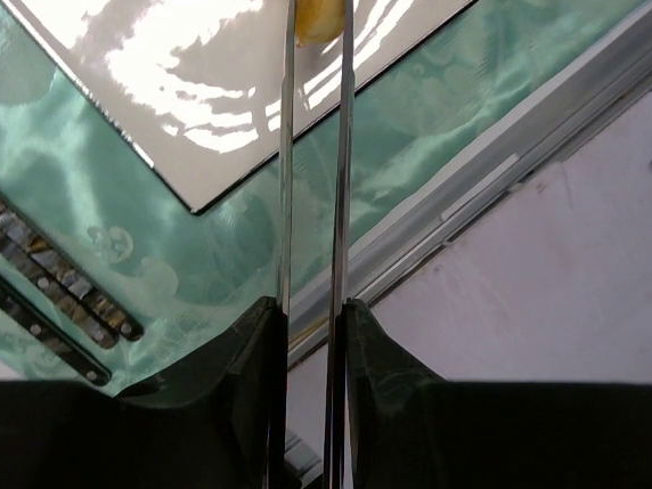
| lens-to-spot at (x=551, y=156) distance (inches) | 13.1 |
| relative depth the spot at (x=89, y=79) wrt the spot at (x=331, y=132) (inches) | -2.0 |
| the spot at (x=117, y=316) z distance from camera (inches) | 11.1 |
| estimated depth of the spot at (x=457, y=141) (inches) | 12.2 |
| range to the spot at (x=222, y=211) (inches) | 11.2 |
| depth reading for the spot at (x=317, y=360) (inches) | 13.2 |
